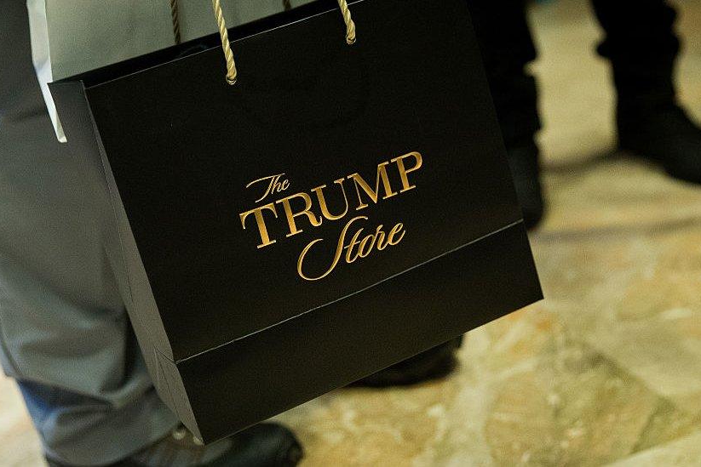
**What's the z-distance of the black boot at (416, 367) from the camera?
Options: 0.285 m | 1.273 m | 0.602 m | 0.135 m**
1.273 m

